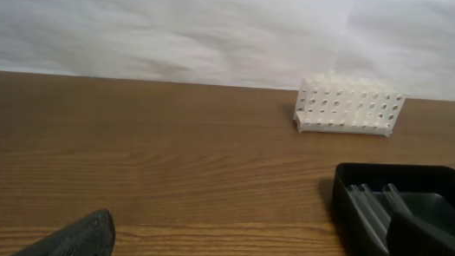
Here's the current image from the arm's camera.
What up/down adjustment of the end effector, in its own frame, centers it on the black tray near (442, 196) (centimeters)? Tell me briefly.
Move the gripper 18.4 centimeters down.

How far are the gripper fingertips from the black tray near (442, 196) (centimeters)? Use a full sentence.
Measured from the fingertips, the black tray near (442, 196) is 39.4 centimeters away.

